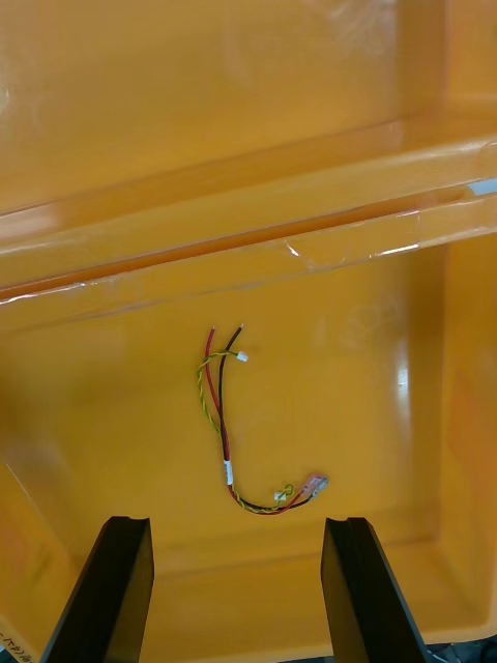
Which of point x=151, y=25 and point x=239, y=521 is at the greater distance from the camera? point x=239, y=521
Is point x=52, y=375 further back in the scene than point x=239, y=239? (Y/N) Y.
Is the camera more than 0.4 meters away from point x=108, y=106? (Y/N) N.
Camera-to-point x=447, y=231 range (m)? 0.144
How far back from the lens is point x=64, y=305 (m)? 0.156
How long would a straight line from point x=239, y=521 to point x=151, y=25 be (m)? 0.312
Find the distance between point x=239, y=239 and point x=447, y=231. (Unit: m) 0.074
What distance separates point x=64, y=305 from point x=52, y=375 (m)? 0.110
